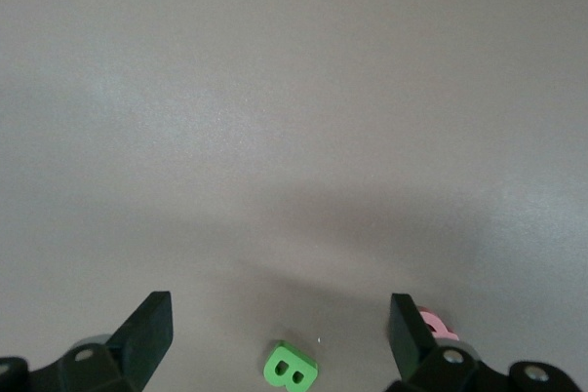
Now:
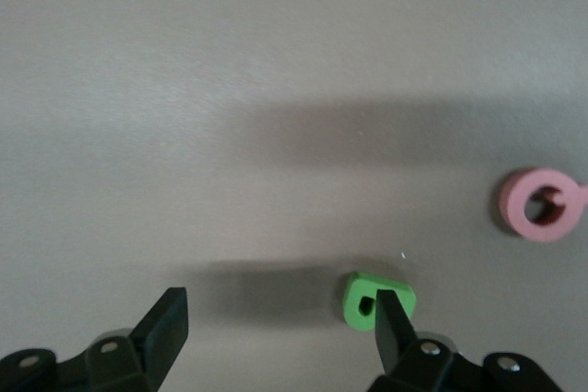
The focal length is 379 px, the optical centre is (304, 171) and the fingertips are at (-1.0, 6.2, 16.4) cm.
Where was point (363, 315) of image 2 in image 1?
[277, 374]
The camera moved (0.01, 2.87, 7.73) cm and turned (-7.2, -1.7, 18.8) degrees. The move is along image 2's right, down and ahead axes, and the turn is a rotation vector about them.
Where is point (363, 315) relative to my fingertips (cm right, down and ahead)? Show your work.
Match in image 1: (277, 374)
Lens distortion: small
Corrected for the turn = (277, 374) rotated by (7.2, 1.7, -18.8) degrees = (345, 313)
Shift in x = 345 − 363 = -18 px
Pixels from centre = 345 − 304 = 41 px
Depth = (focal length × move right − pixels from centre × move ahead) ÷ shift = (379 × 0.01 − 41 × 7.73) ÷ (-18) = (3.79 − 316.93) ÷ (-18) = -313.14 ÷ (-18) = 17.4 cm
Right of the camera = (x − centre x) × depth ÷ focal length = (363 − 304) × 17.4 ÷ 379 = 2.7 cm
Down from the camera = (y − centre y) × depth ÷ focal length = (315 − 171) × 17.4 ÷ 379 = 6.6 cm
Offset = (right, down, depth) − fingertips = (2.7, 6.6, 17.4) − (-1.0, 6.2, 16.4) = (3.7, 0.4, 1.0) cm
Would closing now pinch that exact spot? maybe
